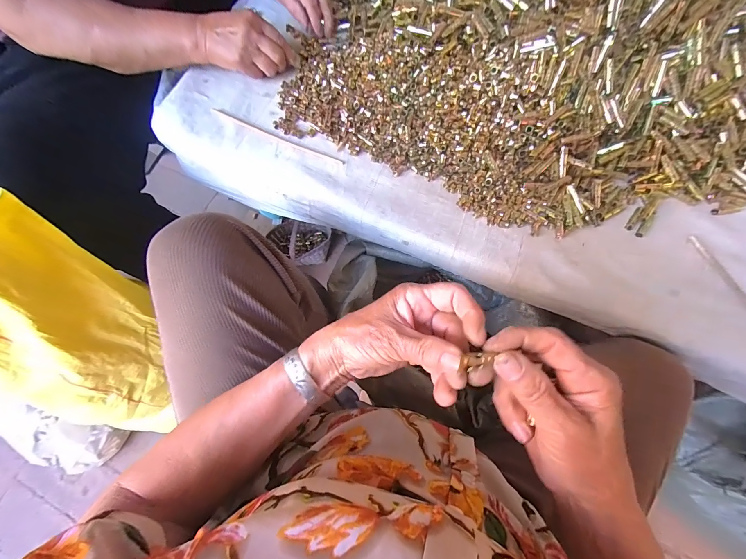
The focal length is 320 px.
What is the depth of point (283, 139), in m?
0.467
